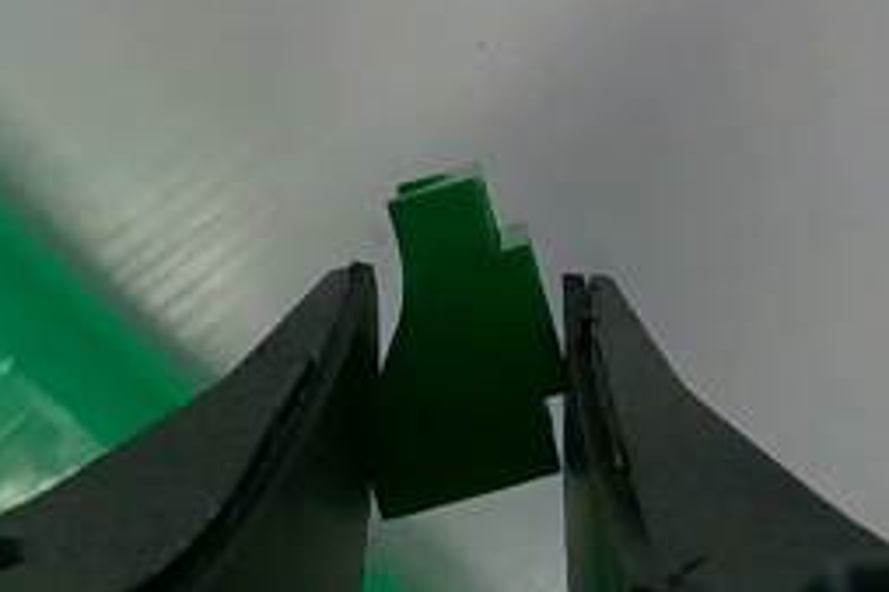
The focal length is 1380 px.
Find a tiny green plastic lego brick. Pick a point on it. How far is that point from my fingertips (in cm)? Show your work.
Where the fingertips would meet: pixel (469, 298), depth ≈ 14.9 cm
Tiny green plastic lego brick: pixel (470, 373), depth ≈ 14.3 cm
Ahead = object depth − fingertip depth = 14.3 − 14.9 = -0.6 cm
Right of the fingertips ≈ 0.0 cm
Down from the fingertips ≈ 0.7 cm
Straight-line distance = √(ahead² + right² + down²) = √((-0.6)² + 0.0² + 0.7²) = 0.9 cm
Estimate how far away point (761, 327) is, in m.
0.327
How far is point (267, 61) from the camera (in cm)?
31.4
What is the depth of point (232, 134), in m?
0.311
